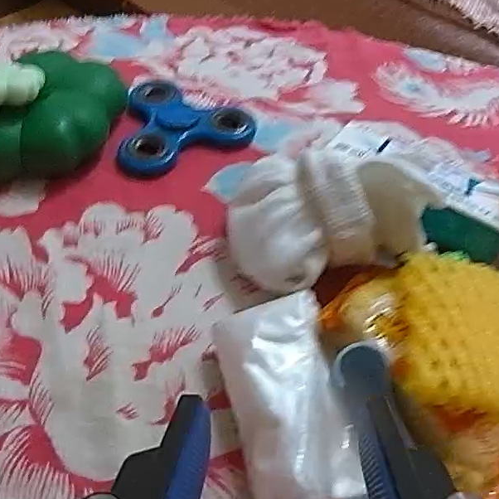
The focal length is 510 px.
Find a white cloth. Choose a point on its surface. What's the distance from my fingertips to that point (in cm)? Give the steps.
Where the fingertips would meet: pixel (290, 412), depth: about 13.1 cm
White cloth: pixel (327, 208), depth: about 18.2 cm
Forward = object depth - fingertip depth = 18.2 - 13.1 = 5.1 cm
Right of the fingertips: about 1.3 cm
Down from the fingertips: about -6.0 cm
Straight-line distance = sqrt(forward^2 + right^2 + down^2) = sqrt(5.1^2 + 1.3^2 + (-6.0)^2) = 8.0 cm
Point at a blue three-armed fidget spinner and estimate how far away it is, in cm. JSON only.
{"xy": [174, 126], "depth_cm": 23.7}
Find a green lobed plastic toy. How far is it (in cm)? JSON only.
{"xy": [55, 133], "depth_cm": 20.2}
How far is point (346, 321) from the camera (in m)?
0.172
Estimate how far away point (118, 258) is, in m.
0.197
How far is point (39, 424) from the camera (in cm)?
15.2
